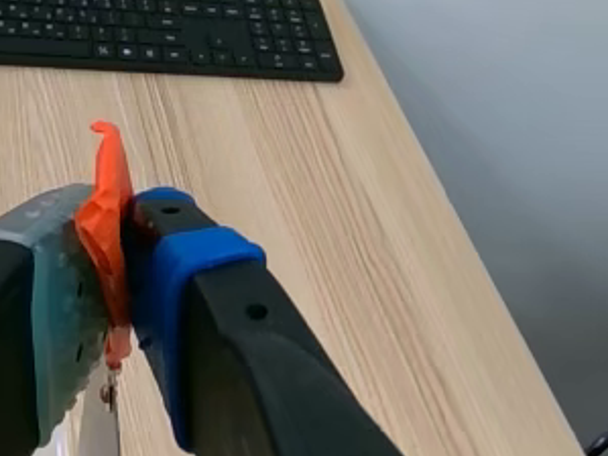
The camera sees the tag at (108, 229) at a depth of 116mm.
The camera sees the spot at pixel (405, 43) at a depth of 800mm.
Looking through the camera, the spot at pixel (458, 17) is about 764mm away.
